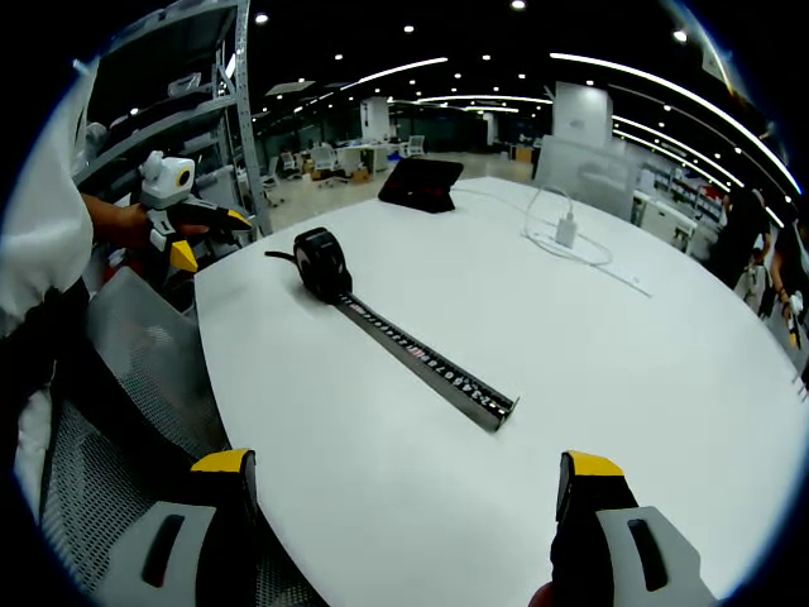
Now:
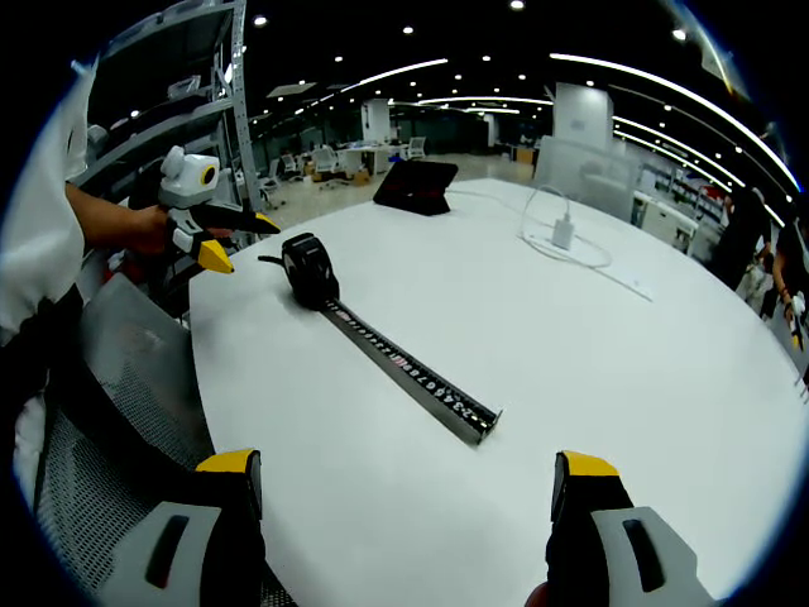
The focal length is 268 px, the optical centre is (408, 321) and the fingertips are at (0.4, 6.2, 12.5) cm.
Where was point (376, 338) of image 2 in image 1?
[392, 330]
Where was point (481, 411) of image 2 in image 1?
[498, 398]
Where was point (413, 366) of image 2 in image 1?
[431, 356]
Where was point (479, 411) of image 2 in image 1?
[497, 399]
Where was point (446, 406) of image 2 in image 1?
[465, 394]
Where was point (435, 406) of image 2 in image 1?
[454, 395]
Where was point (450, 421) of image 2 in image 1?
[469, 409]
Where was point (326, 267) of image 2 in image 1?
[340, 261]
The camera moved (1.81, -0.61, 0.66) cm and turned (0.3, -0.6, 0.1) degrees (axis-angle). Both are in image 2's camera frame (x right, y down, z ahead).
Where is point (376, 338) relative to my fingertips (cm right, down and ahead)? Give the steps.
Same point in image 1: (392, 330)
Lens distortion: small
Without the rotation = (392, 330) rotated by (-0.3, 0.6, -0.1) degrees = (395, 331)
Disparity in x = 395 - 376 = 19 px
Pixels from centre = 395 - 408 = -13 px
Depth = (focal length * move right - pixels from centre * move ahead) / disparity = (268 * 1.81 - (-13) * 0.66) / 19 = (485.08 - (-8.58)) / 19 = 493.66 / 19 = 26.0 cm
Right of the camera = (x - centre x) * depth / focal length = (376 - 408) * 26.0 / 268 = -3.1 cm
Down from the camera = (y - centre y) * depth / focal length = (338 - 321) * 26.0 / 268 = 1.6 cm
Offset = (right, down, depth) - fingertips = (-3.1, 1.6, 26.0) - (0.4, 6.2, 12.5) = (-3.5, -4.6, 13.5) cm
Between the fingers? no
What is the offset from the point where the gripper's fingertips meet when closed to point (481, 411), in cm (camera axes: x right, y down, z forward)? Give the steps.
Same point in image 1: (498, 398)
Lens distortion: too large to triangulate
Estimated depth ≈ 19.4 cm
Right of the camera ≈ 5.6 cm
Down from the camera ≈ 6.9 cm
Offset = (right, down, depth) - fingertips = (5.6, 6.9, 19.4) - (0.4, 6.2, 12.5) = (5.2, 0.7, 6.9) cm
Between the fingers? no
